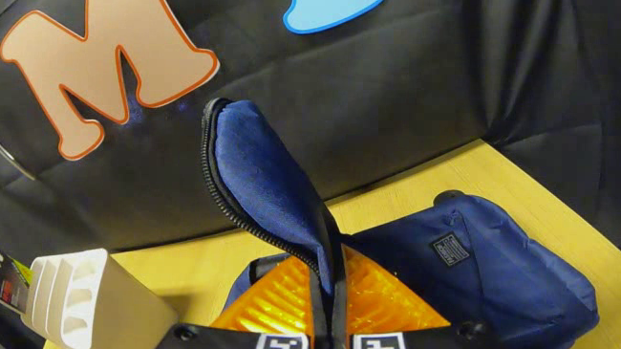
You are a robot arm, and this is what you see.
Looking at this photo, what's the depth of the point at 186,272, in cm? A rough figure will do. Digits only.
60

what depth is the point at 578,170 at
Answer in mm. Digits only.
495

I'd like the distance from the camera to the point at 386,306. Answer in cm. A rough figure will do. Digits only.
10

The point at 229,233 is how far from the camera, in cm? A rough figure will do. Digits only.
68

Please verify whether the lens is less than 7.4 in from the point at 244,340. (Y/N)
Y

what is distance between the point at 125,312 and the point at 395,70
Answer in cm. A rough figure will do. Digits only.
60

